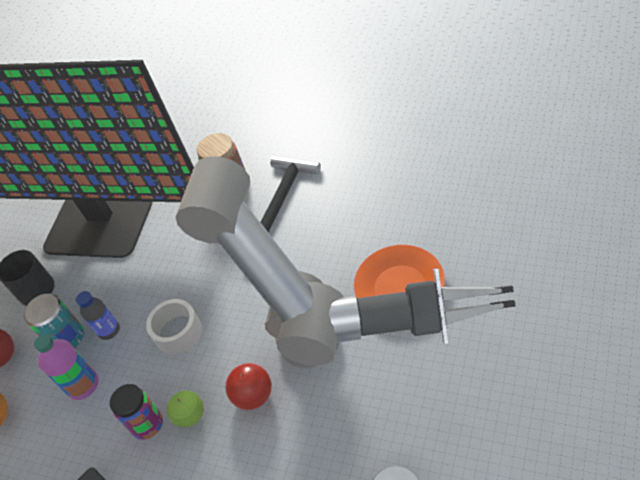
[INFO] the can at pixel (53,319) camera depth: 1.5 m
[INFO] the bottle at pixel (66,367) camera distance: 1.4 m
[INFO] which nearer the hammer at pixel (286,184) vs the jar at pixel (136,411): the jar
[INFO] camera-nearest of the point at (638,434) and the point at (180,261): the point at (638,434)
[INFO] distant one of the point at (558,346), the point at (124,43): the point at (124,43)
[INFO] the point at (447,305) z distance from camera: 1.4 m
